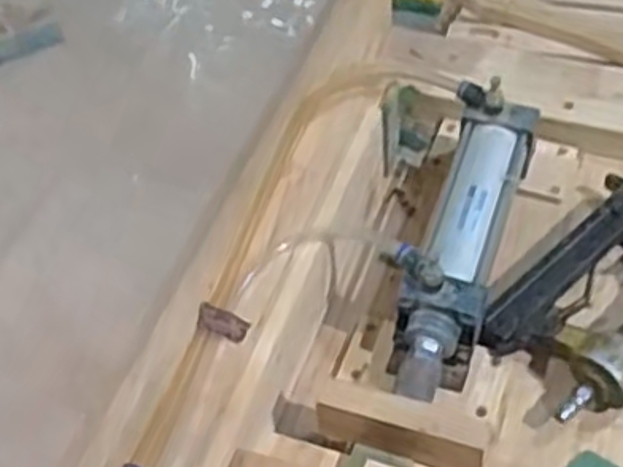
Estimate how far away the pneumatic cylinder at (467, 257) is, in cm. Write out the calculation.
Endpoints: (497, 83), (406, 396)
Actual size ≈ 24.9 cm
Size in pixels = √((497 − 406)² + (396 − 83)²) = 326 px
Focal length ≈ 950 px
Depth = focal length × actual size ÷ size in pixels = 950 × 24.9 ÷ 326 = 72.6 cm
